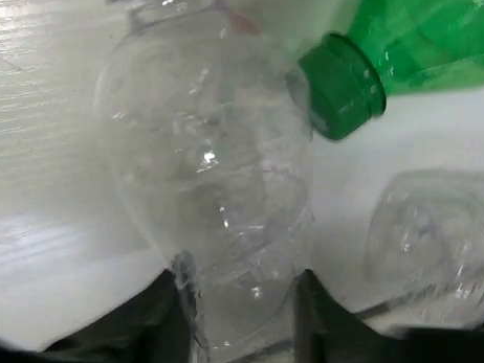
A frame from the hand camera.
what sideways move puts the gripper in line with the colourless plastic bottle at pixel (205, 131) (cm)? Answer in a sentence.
Compared with the fingertips, the colourless plastic bottle at pixel (205, 131) sits off to the side by 1.4 centimeters left.

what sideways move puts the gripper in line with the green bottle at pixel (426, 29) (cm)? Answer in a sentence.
Compared with the fingertips, the green bottle at pixel (426, 29) sits off to the side by 5.5 centimeters right.

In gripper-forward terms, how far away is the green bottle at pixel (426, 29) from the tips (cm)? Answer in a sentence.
The axial distance from the jaws to the green bottle at pixel (426, 29) is 4.3 centimeters.

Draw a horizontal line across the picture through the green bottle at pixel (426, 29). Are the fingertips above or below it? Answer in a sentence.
The fingertips appear below the green bottle at pixel (426, 29) in the picture.

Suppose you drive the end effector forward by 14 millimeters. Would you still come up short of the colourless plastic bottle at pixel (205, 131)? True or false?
True.

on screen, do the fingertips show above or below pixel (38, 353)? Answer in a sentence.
The fingertips appear above pixel (38, 353) in the picture.

